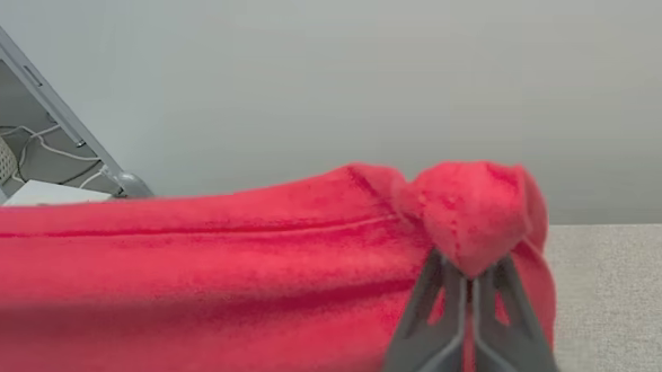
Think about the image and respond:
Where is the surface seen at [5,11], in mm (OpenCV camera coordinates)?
(-411, -223, 802)

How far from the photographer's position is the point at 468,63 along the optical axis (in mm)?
598

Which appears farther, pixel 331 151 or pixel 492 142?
pixel 331 151

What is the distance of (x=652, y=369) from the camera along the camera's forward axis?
0.337 m

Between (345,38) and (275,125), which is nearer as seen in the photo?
(345,38)

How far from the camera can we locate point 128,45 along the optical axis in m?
0.769

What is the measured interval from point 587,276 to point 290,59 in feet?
1.425

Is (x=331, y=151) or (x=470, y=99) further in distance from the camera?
(x=331, y=151)

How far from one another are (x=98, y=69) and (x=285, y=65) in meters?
0.285

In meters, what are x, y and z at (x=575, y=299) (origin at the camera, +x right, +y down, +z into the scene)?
(0.188, 0.088, 0.399)

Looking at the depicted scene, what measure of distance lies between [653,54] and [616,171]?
171 mm

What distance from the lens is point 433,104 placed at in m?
0.657

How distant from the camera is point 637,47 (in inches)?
20.03

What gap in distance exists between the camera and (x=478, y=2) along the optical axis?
542 millimetres

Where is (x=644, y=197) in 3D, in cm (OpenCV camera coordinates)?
(39.8, 1.4, 64.3)

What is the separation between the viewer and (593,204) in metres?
0.683

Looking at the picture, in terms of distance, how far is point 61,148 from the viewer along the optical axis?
165.7 centimetres

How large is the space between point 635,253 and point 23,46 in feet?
2.709

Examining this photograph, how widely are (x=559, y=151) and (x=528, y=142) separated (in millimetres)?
40

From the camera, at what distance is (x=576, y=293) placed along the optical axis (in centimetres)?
40.2

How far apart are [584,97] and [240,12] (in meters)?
0.399
